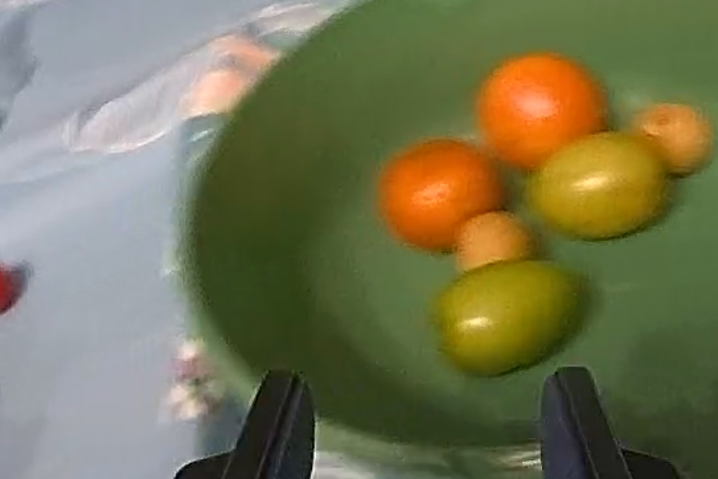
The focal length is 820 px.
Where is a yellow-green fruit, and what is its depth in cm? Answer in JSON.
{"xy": [603, 184], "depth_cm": 26.5}
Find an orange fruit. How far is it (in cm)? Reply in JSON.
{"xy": [434, 184], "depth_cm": 28.3}
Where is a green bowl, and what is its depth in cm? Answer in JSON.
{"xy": [713, 310], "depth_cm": 24.3}
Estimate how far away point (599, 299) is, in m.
0.261
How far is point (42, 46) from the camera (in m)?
0.540
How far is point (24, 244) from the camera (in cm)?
38.6
